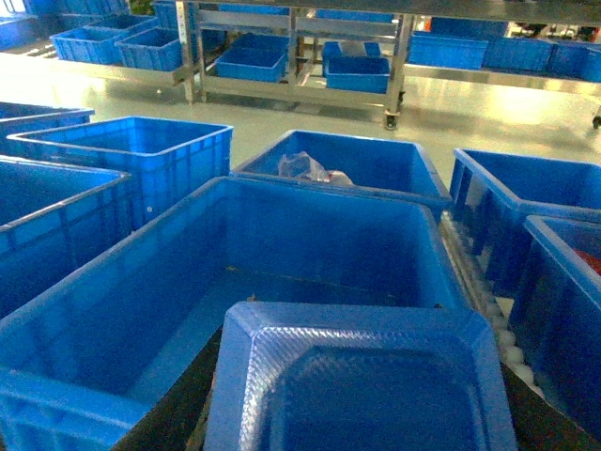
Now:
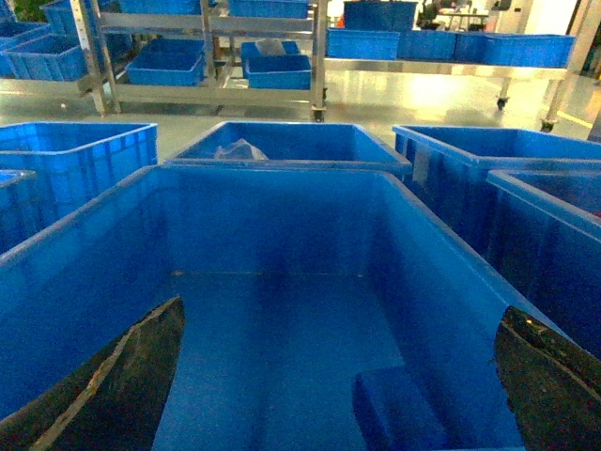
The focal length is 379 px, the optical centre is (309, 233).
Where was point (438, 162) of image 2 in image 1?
[486, 195]
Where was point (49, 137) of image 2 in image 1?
[144, 130]
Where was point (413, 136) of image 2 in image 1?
[470, 165]
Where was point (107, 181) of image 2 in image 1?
[185, 179]
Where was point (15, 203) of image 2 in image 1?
[114, 198]
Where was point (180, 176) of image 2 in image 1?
[243, 188]
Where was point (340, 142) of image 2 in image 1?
[398, 160]
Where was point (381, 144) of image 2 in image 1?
[432, 172]
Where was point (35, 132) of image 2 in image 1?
[133, 124]
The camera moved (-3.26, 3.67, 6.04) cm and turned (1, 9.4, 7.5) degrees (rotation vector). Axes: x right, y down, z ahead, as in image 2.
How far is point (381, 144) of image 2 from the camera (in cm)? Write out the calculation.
Match in image 1: (432, 172)
Lens distortion: small
Corrected for the turn = (432, 172) rotated by (-1, -9.4, -7.5) degrees = (358, 170)
Disparity in y = 170 - 144 = 26 px
Pixels from centre = 170 - 233 = -63 px
Depth = (focal length * move down - pixels from centre * move ahead) / disparity = (379 * 3.67 - (-63) * 6.04) / 26 = (1390.93 - (-380.52)) / 26 = 1771.45 / 26 = 68.1 cm
